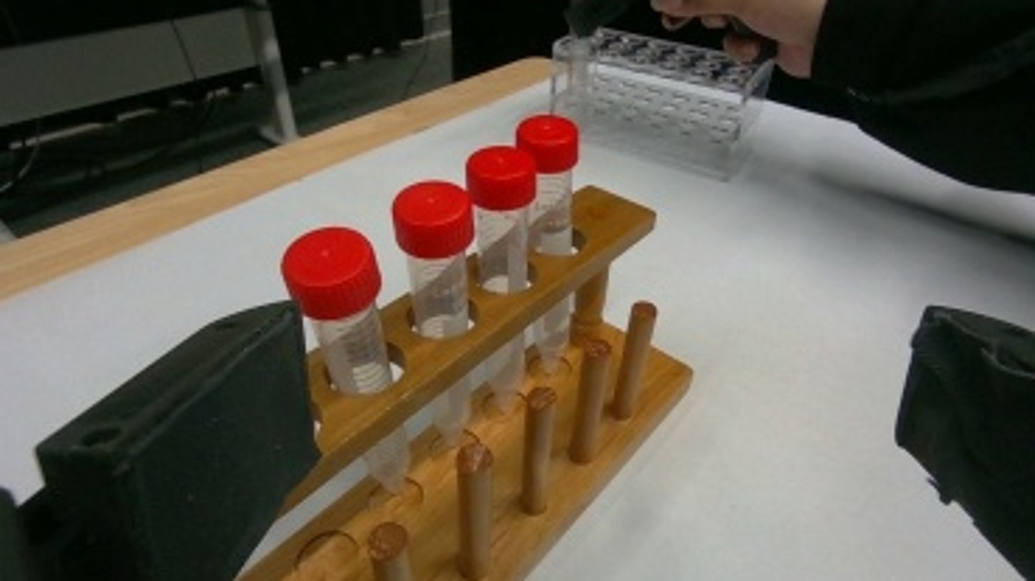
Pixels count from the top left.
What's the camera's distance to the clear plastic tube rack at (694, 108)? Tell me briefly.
The distance from the camera to the clear plastic tube rack at (694, 108) is 445 millimetres.
